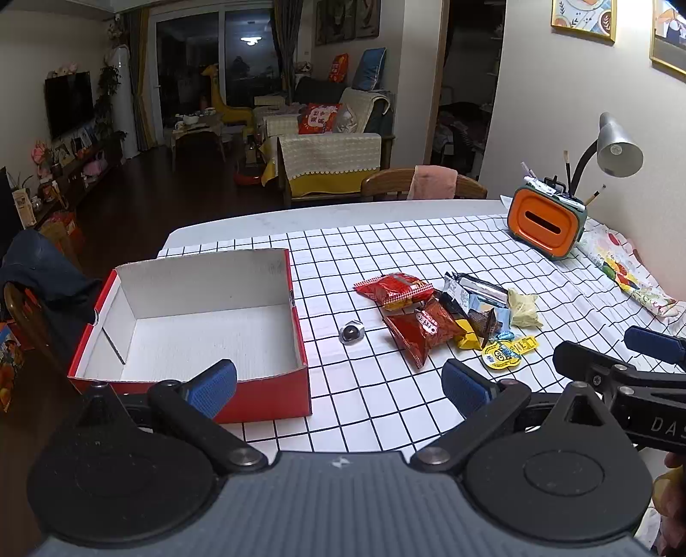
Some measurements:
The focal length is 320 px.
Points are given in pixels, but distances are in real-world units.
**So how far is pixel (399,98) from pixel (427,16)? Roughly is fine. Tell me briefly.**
About 0.7 m apart.

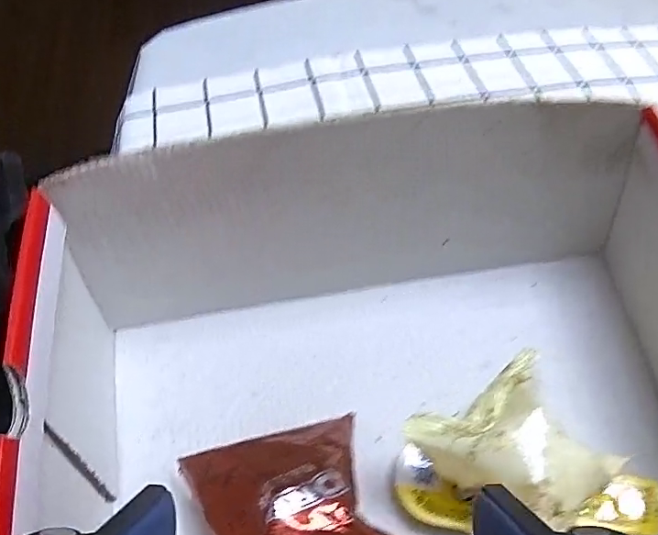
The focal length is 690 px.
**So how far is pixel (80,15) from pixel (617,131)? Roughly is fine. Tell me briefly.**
About 2.1 m apart.

